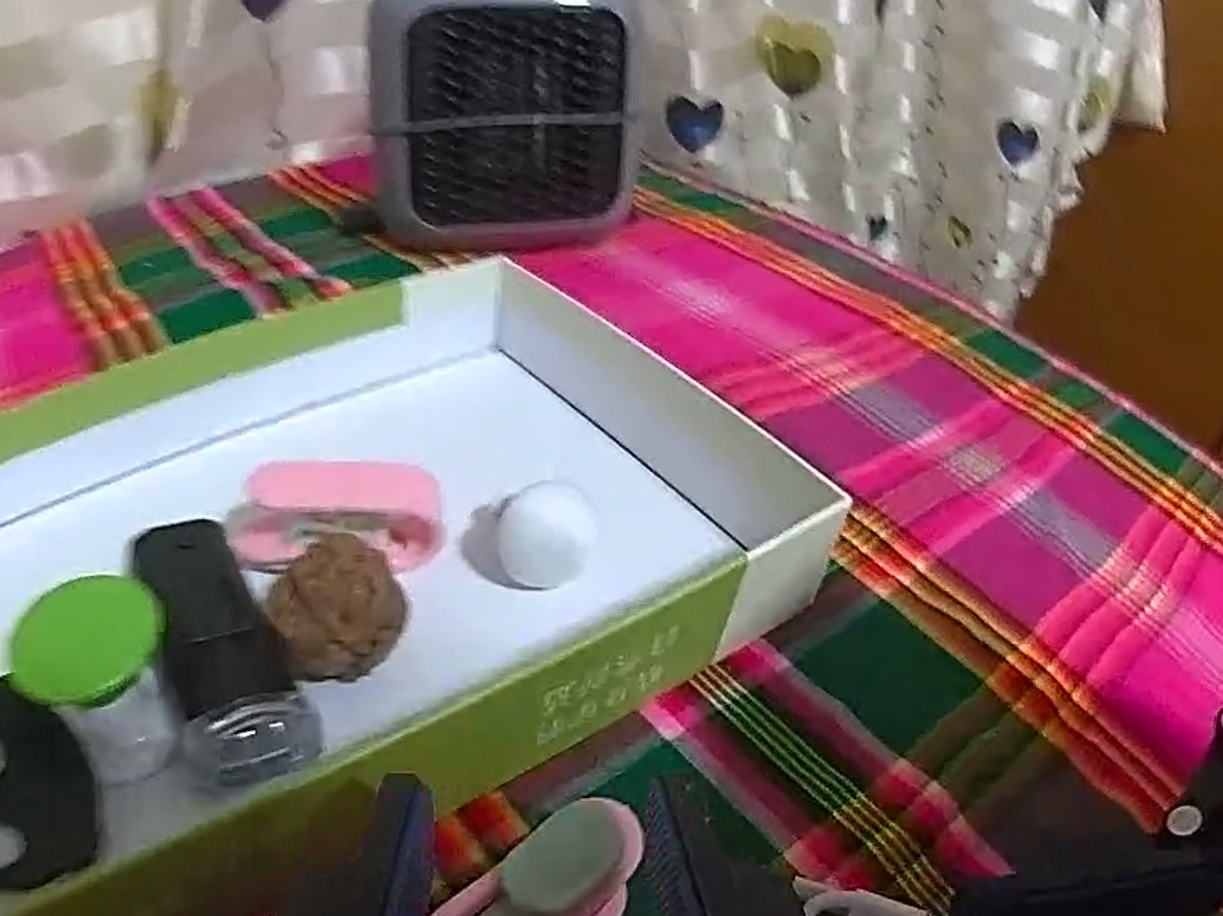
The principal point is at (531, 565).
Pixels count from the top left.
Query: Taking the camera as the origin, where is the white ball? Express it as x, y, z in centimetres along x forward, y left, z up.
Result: [19.6, -0.3, 1.1]
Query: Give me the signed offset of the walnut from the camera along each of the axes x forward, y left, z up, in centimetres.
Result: [17.1, 4.0, -0.5]
